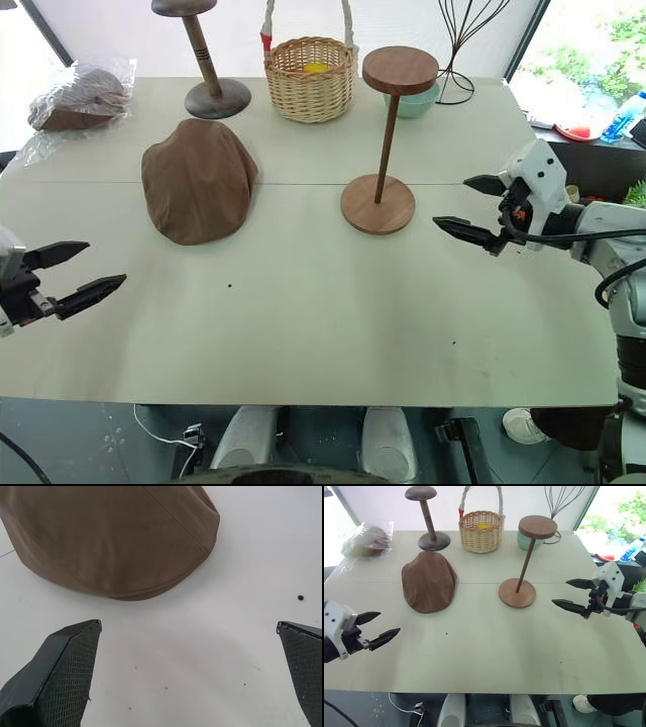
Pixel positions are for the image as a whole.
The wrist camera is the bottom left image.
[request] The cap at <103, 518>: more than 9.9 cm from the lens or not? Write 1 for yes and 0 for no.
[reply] 1
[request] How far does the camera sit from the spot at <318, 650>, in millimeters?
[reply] about 76 mm
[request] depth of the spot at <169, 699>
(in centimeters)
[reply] about 17.5 cm
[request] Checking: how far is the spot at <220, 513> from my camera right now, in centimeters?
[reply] about 28.6 cm
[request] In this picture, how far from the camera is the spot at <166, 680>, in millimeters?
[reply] about 184 mm
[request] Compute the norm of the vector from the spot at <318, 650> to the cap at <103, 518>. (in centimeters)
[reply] about 19.3 cm
